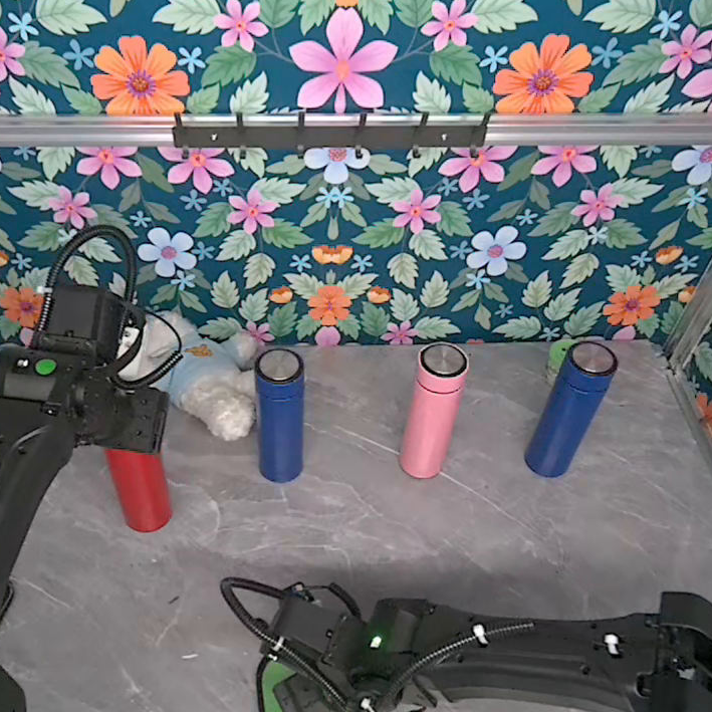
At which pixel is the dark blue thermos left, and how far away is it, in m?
(280, 405), 0.948 m
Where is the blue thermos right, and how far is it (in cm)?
(572, 405), 97.7 cm
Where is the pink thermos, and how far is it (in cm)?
(433, 405), 95.0 cm
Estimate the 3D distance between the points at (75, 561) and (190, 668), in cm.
22.0
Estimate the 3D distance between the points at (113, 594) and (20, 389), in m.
0.475
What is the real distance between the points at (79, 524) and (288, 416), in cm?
33.0
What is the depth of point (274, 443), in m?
1.013
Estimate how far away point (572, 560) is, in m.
0.981
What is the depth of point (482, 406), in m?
1.162
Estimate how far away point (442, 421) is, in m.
0.979
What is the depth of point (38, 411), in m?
0.541
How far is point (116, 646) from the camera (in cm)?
91.5
